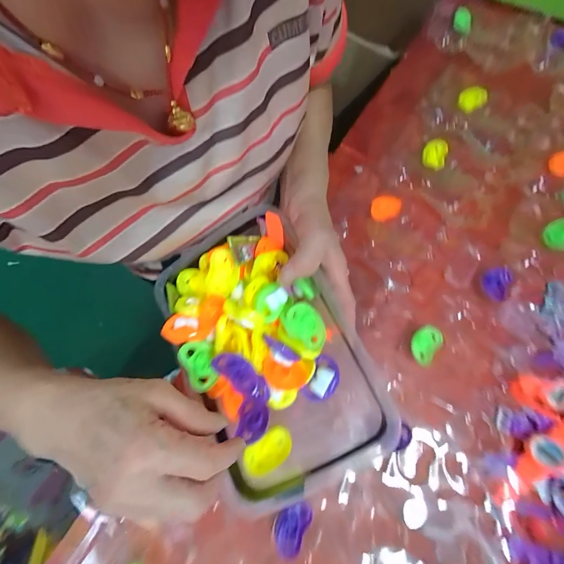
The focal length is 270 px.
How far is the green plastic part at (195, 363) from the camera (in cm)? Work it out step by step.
Edge pixels: (193, 341), (202, 393)
True size ≈ 4.9 cm
Apparent size = √((202 - 193)² + (393 - 341)²) = 53 px
Depth = focal length × true size / apparent size = 270 × 4.9 / 53 = 25.0 cm
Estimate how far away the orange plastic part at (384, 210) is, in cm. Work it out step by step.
Edge pixels: (370, 208), (401, 208)
True size ≈ 4.5 cm
Apparent size = 401 - 370 = 31 px
Depth = focal length × true size / apparent size = 270 × 4.5 / 31 = 39.2 cm
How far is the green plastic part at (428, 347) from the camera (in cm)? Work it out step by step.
Edge pixels: (437, 328), (415, 360)
True size ≈ 4.9 cm
Apparent size = √((437 - 415)² + (360 - 328)²) = 39 px
Depth = focal length × true size / apparent size = 270 × 4.9 / 39 = 33.9 cm
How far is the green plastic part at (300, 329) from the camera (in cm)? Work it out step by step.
Edge pixels: (304, 301), (304, 348)
True size ≈ 4.4 cm
Apparent size = 348 - 301 = 47 px
Depth = focal length × true size / apparent size = 270 × 4.4 / 47 = 25.3 cm
